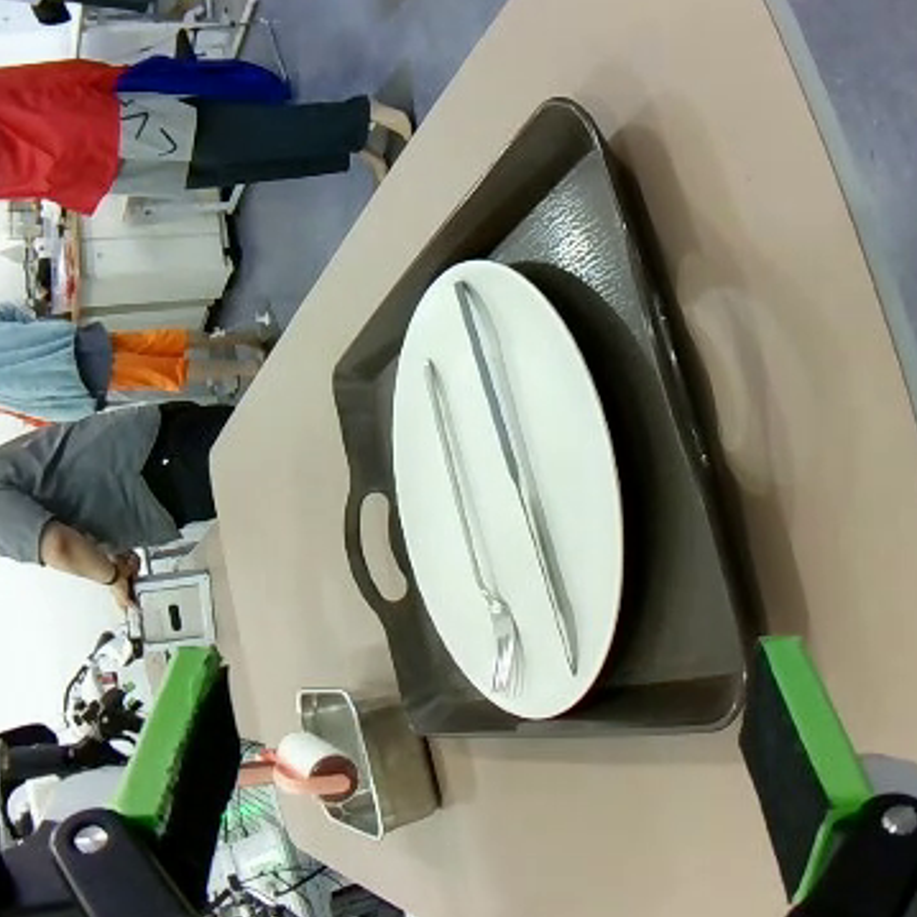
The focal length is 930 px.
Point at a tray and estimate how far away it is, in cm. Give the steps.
Position in the image: (547, 213)
Opposite edges: (445, 222), (599, 734)
Apparent size = √((599 − 445)² + (734 − 222)²) = 535 px
True size ≈ 29.5 cm
Distance = focal length × true size ÷ apparent size = 930 × 29.5 ÷ 535 = 51.3 cm
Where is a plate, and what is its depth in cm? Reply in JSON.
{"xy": [560, 417], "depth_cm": 45.3}
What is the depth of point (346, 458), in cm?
73.3
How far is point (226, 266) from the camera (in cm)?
430.2
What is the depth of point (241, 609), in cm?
126.0
